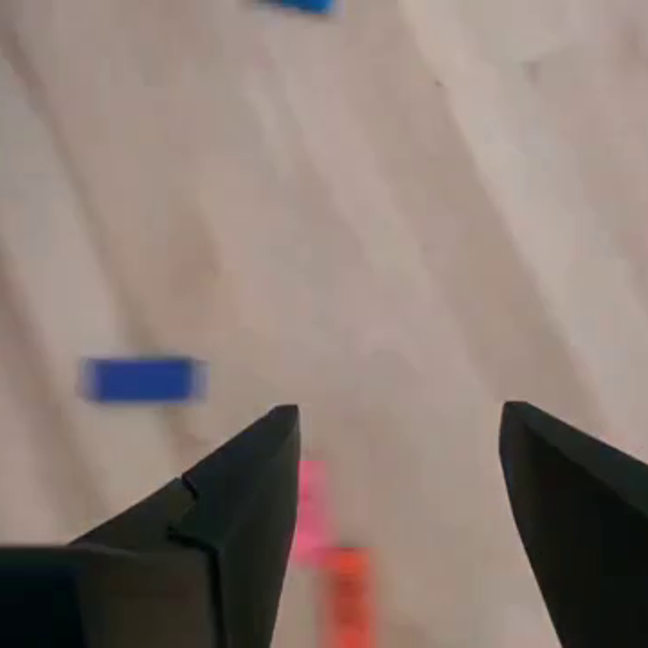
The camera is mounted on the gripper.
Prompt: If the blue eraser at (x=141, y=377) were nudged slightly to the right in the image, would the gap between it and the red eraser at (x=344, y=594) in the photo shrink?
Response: yes

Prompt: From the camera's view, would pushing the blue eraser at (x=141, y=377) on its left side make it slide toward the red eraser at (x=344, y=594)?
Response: yes

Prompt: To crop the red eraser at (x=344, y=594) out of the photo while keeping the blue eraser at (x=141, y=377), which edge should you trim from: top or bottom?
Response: bottom

